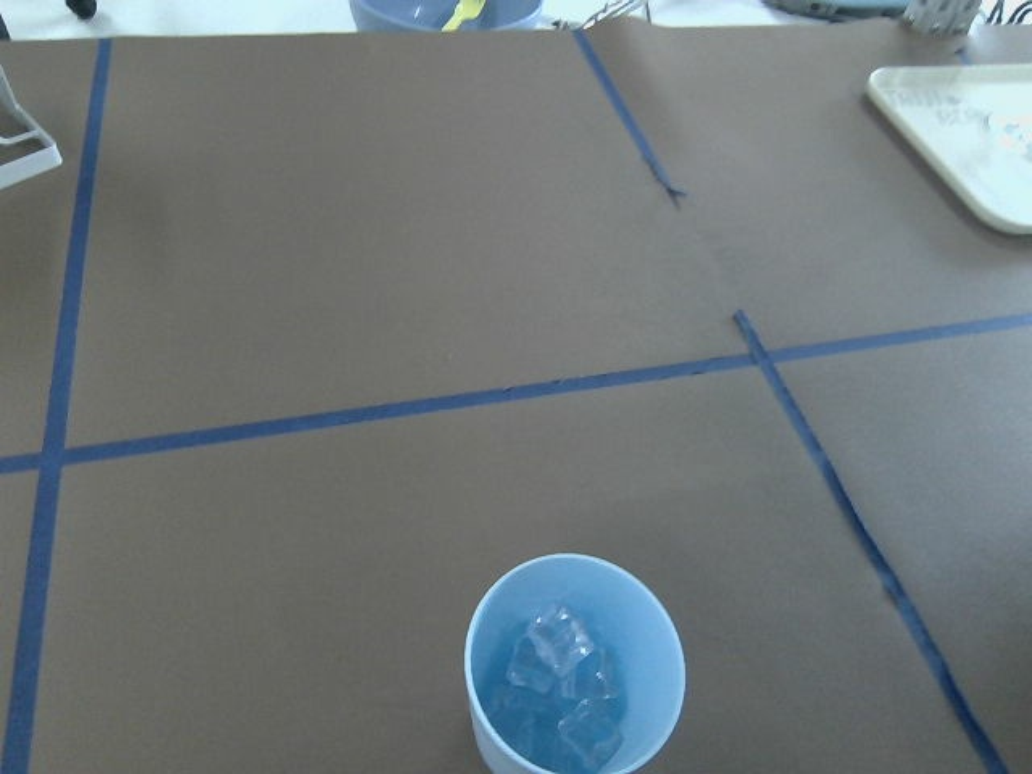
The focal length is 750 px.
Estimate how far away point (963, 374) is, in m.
0.480
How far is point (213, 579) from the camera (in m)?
0.345
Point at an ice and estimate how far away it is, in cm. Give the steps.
Position in the image: (557, 632)
Edge pixels: (538, 616), (580, 660)
Size in the image = sqrt((580 - 538)^2 + (660 - 616)^2) = 61 px
Real size: about 2.5 cm
Distance = focal length * real size / size in the image = 750 * 2.5 / 61 = 30.7 cm
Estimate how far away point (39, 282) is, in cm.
43.9
